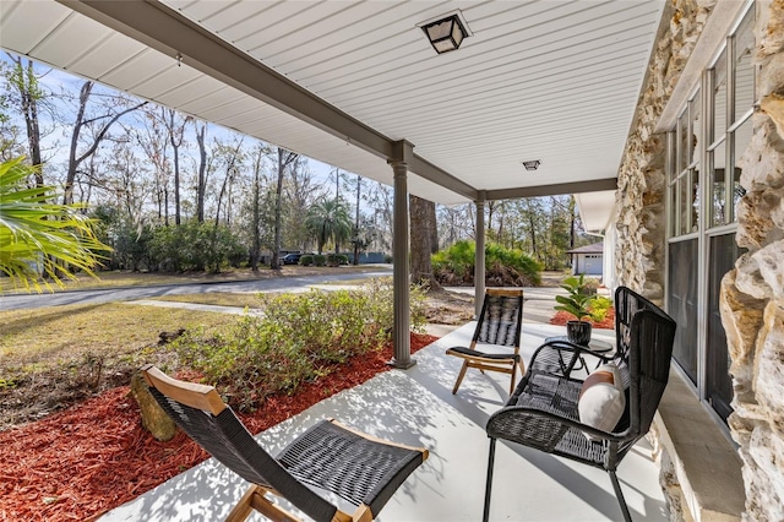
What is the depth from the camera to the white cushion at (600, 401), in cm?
173.1
